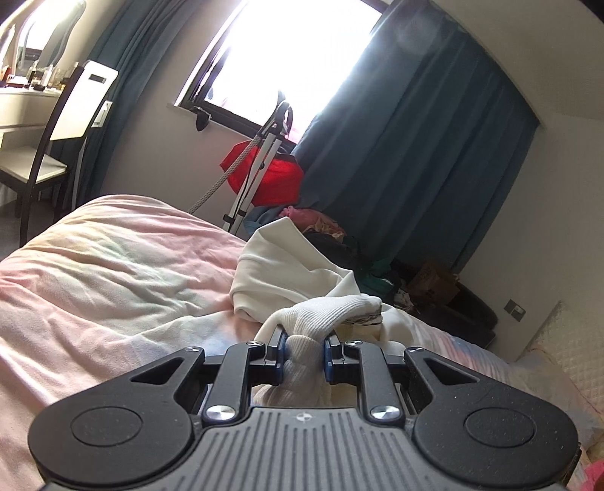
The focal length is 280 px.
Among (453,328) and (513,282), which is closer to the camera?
(453,328)

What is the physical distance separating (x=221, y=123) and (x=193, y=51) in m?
0.532

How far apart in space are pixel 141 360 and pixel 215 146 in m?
1.500

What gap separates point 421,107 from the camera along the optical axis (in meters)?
1.473

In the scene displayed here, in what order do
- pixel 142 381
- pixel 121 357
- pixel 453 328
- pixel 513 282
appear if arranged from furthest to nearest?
pixel 513 282, pixel 453 328, pixel 121 357, pixel 142 381

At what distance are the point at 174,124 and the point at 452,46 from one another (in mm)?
1917

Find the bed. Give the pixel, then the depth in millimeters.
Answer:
[113,287], 304 millimeters

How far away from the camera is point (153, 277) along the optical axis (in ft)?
1.207

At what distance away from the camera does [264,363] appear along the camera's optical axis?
3.98 inches

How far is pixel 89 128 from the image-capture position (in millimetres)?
934

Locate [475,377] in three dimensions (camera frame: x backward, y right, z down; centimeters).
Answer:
(-7.0, 5.3, 3.5)

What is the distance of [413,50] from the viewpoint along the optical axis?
4.241 feet

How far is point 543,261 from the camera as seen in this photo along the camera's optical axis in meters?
1.324

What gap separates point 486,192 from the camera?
176.1 cm

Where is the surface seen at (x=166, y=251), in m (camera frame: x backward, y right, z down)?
(-0.441, -0.236, -0.019)

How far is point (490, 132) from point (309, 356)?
223.6cm

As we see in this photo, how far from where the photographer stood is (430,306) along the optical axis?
1316mm

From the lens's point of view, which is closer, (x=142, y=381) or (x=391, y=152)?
(x=142, y=381)
